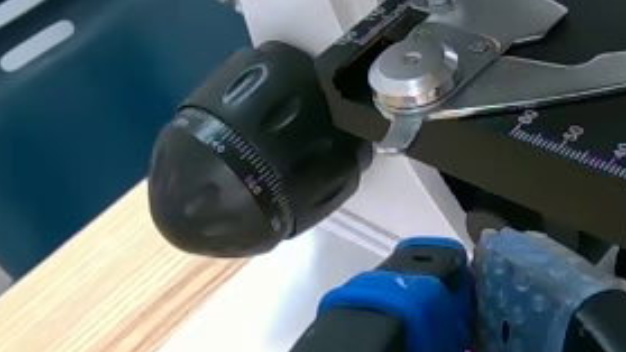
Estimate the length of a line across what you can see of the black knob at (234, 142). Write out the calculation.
Actual size ≈ 4.9 cm
Edges: (198, 87), (295, 235)
Size in the image = √((295 - 198)² + (235 - 87)²) = 177 px
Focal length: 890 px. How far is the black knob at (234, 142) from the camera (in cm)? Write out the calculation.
Distance from the camera = focal length × actual size / size in the image = 890 × 4.9 / 177 = 24.6 cm
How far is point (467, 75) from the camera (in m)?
0.171
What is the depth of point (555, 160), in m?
0.156
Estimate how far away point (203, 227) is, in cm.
24.0
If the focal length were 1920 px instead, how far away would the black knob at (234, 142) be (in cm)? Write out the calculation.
Distance from the camera = focal length × actual size / size in the image = 1920 × 4.9 / 177 = 53.2 cm
